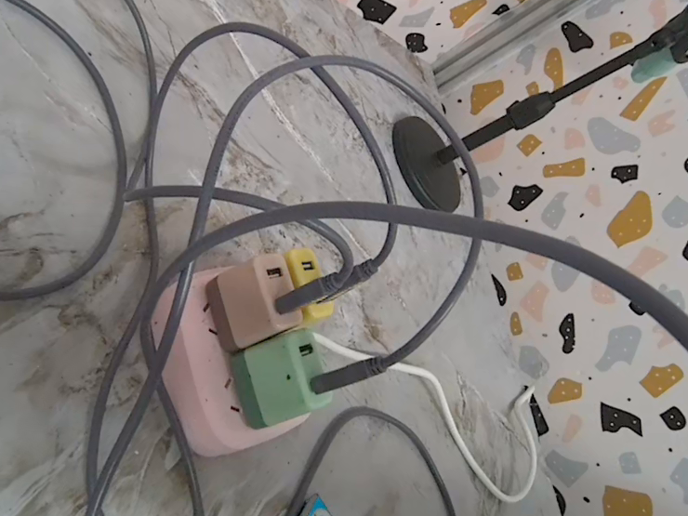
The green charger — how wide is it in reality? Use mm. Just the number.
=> 50
